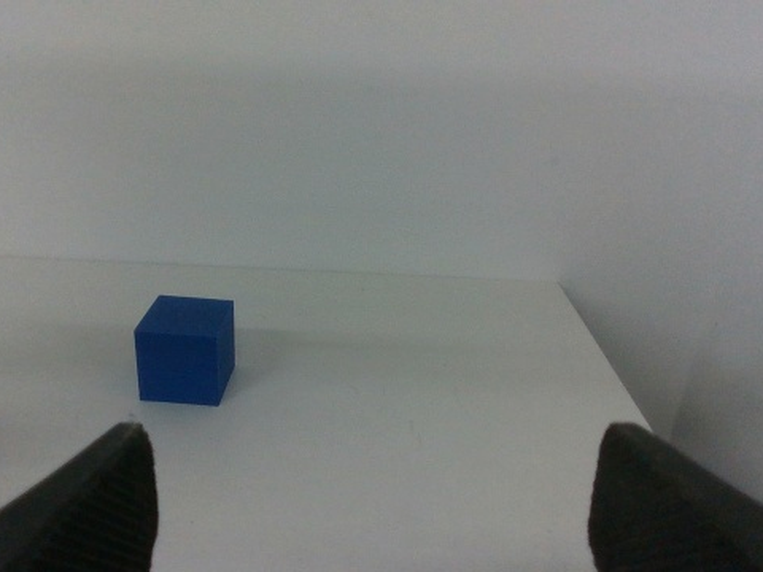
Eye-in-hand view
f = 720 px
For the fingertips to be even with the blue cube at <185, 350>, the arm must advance 11.6 inches.
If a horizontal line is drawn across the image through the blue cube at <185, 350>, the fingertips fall below it.
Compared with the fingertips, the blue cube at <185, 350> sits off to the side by 3.9 inches to the left.
